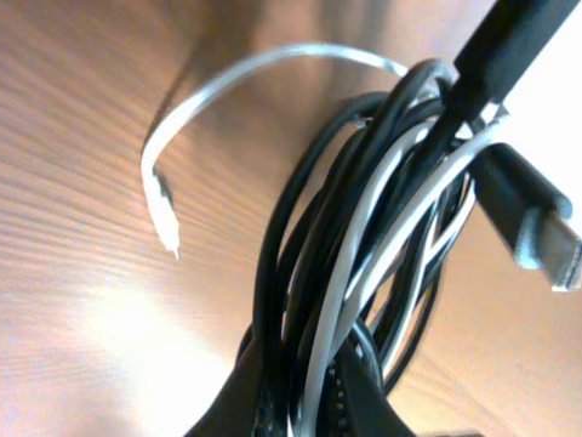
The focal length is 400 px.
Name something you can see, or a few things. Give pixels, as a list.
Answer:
- black cable [298, 248]

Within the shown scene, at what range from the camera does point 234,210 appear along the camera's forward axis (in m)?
0.196

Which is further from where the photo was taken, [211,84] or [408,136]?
[211,84]

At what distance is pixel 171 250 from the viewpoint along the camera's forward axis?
0.178 m

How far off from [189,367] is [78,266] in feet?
0.599

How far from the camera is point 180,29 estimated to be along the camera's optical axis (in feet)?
0.361

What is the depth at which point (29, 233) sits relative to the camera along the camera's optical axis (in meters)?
0.117

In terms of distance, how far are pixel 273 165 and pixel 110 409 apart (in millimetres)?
179

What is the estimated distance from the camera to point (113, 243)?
147mm

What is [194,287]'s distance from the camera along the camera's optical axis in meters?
0.218

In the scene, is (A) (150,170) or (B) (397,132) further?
(A) (150,170)

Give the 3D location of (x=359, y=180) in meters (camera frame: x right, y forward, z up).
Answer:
(0.015, 0.084, 0.008)

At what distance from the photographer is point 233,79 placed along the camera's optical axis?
137 millimetres

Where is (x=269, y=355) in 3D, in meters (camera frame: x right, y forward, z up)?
(-0.004, 0.082, -0.028)

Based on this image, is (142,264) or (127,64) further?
(142,264)

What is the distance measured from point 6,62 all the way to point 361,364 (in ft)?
0.319

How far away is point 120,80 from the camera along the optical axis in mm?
107

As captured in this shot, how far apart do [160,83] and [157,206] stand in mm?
51
